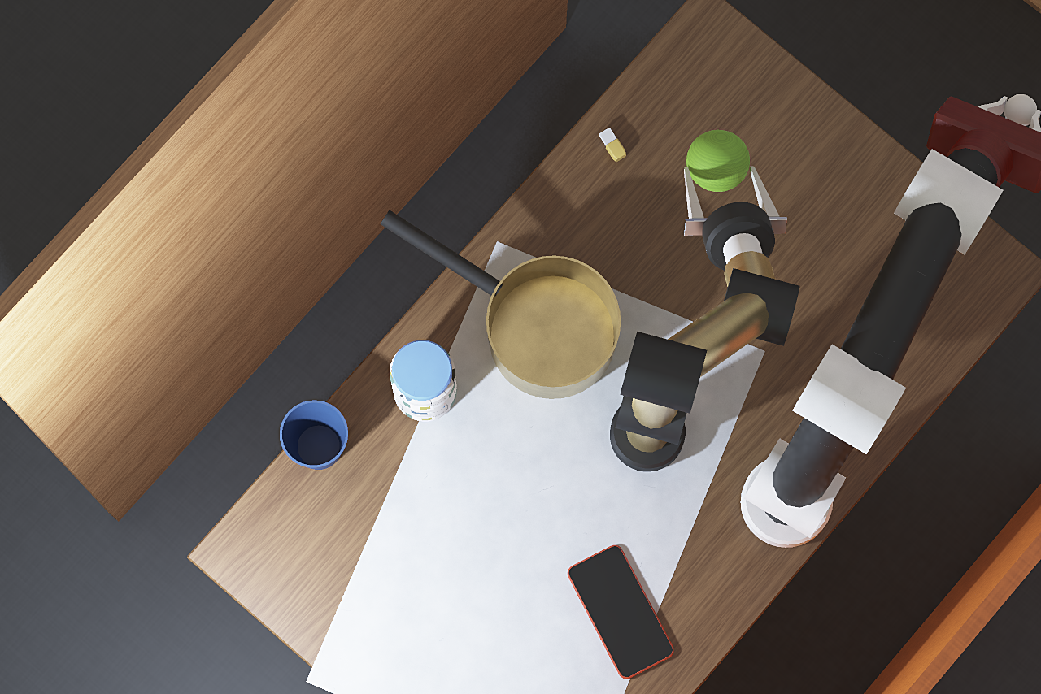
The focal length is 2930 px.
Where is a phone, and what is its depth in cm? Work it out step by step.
Pixel: (620, 612)
Edges: (591, 556), (649, 667)
Span in the image = sqrt((649 - 591)^2 + (667 - 556)^2) = 125 px
Physical span: about 15.8 cm
Depth = focal length * physical span / span in the image = 2930 * 15.8 / 125 = 370.4 cm
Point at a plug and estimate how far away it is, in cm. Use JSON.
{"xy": [612, 145], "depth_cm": 382.7}
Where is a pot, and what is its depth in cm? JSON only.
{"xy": [538, 317], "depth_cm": 379.3}
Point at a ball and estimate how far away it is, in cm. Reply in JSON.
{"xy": [1020, 109], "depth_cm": 355.3}
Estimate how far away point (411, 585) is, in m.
3.727
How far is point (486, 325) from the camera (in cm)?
369.8
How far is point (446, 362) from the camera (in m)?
3.636
